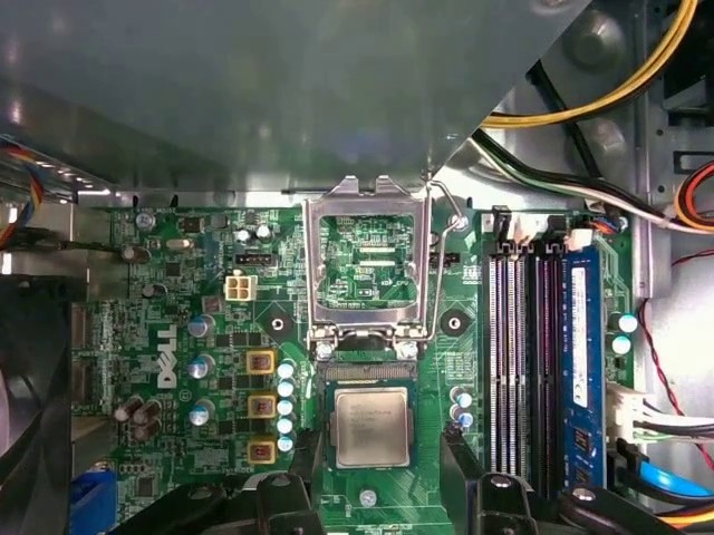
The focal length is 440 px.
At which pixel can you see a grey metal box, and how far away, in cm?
(280, 90), 9.5 cm

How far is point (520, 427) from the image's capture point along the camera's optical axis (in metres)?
0.19

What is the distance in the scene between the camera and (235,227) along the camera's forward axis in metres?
0.19

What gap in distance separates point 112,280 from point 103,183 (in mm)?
40

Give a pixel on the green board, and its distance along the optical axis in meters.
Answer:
(169, 336), 0.187 meters

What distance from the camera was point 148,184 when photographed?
18.0 cm

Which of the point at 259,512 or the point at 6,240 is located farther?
the point at 6,240

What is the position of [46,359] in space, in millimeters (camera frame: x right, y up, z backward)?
(-92, -26, -129)

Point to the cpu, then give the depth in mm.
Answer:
(370, 426), 182 mm

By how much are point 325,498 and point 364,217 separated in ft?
0.40

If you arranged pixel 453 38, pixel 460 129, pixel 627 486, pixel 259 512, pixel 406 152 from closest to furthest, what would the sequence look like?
pixel 453 38, pixel 259 512, pixel 460 129, pixel 406 152, pixel 627 486

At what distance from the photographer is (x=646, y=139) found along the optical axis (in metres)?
0.20

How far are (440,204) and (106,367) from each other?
158 mm

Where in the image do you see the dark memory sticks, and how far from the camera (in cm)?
[523,357], 18.7 cm

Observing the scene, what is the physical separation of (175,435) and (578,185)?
20.4cm

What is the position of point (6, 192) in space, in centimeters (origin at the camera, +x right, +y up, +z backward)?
(-11.9, 2.7, -14.8)

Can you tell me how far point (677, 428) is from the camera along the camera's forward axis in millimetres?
157

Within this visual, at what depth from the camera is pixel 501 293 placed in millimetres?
189

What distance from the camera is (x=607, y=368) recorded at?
0.623 ft

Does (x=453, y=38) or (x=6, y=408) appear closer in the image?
(x=453, y=38)

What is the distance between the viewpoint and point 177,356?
0.612 ft
